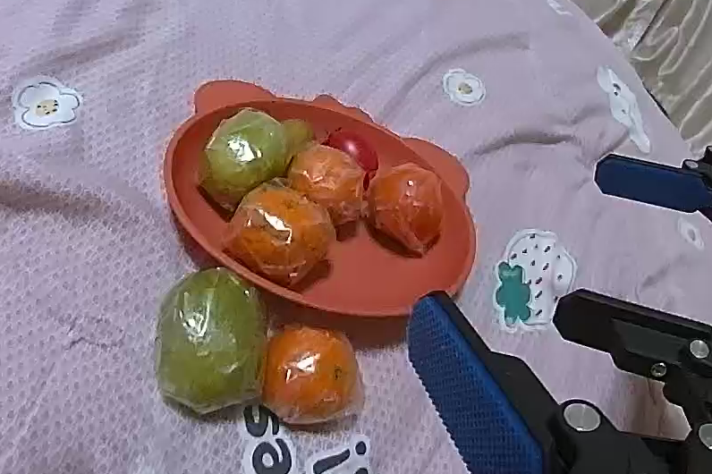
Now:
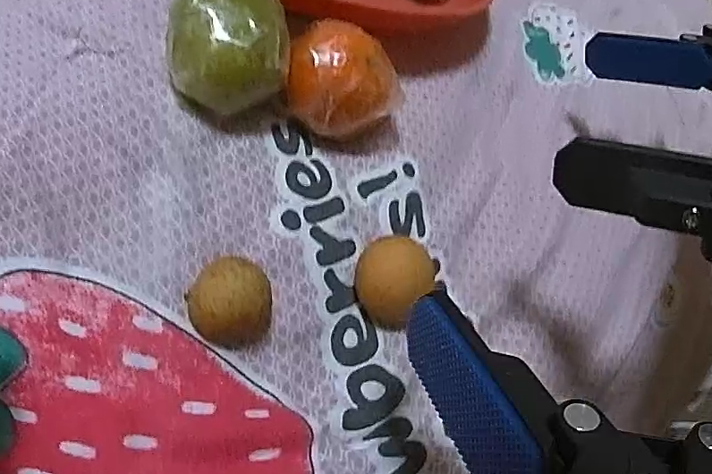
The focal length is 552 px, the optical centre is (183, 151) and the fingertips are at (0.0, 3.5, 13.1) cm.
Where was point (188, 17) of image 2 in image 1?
[176, 333]
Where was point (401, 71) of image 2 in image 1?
[368, 350]
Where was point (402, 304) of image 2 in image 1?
out of view
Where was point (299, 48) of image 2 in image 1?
[275, 354]
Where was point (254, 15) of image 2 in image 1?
[236, 337]
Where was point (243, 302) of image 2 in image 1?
out of view
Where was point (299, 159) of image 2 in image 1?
[266, 440]
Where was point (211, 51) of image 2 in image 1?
[195, 374]
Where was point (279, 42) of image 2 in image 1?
[256, 363]
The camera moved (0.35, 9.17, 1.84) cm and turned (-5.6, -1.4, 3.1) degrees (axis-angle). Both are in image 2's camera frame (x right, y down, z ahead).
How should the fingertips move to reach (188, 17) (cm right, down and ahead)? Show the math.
In image 1: (176, 333)
Lens distortion: small
With the camera's turn undone = (176, 333) rotated by (5.6, 1.4, -3.1) degrees = (198, 275)
Disparity in y = 275 − 17 = 258 px
Pixels from centre = 275 − 151 = 124 px
Depth = (focal length × move down − pixels from centre × move ahead) ÷ disparity = (552 × 9.17 − 124 × 1.84) ÷ 258 = (5061.84 − 228.16) ÷ 258 = 4833.68 ÷ 258 = 18.7 cm
Right of the camera = (x − centre x) × depth ÷ focal length = (188 − 183) × 18.7 ÷ 552 = 0.2 cm
Down from the camera = (y − centre y) × depth ÷ focal length = (17 − 151) × 18.7 ÷ 552 = -4.5 cm
Offset = (right, down, depth) − fingertips = (0.2, -4.5, 18.7) − (0.0, 3.5, 13.1) = (0.2, -8.0, 5.6) cm
If I closed now, would that point be between the fingertips? no
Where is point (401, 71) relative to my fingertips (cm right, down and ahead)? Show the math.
In image 1: (368, 350)
Lens distortion: too large to triangulate
Depth by eye ≈ 21.2 cm
Right of the camera ≈ 8.9 cm
Down from the camera ≈ -3.2 cm
Offset = (right, down, depth) − fingertips = (8.9, -3.2, 21.2) − (0.0, 3.5, 13.1) = (8.9, -6.7, 8.1) cm
If I closed now, would that point be between the fingertips? no
